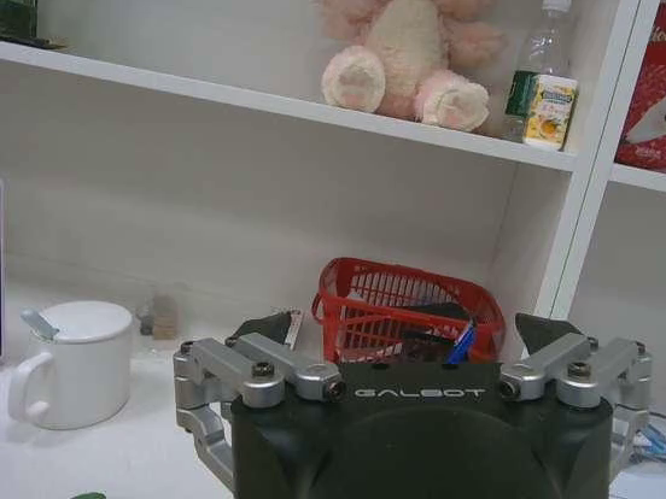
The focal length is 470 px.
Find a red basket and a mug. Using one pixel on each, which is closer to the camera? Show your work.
Red basket: at (363, 329), depth ≈ 60.5 cm
Mug: at (70, 385), depth ≈ 43.9 cm
Compare the depths: 43.9 < 60.5
Answer: mug
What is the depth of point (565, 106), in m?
0.521
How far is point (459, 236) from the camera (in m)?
0.758
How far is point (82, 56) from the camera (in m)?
0.729
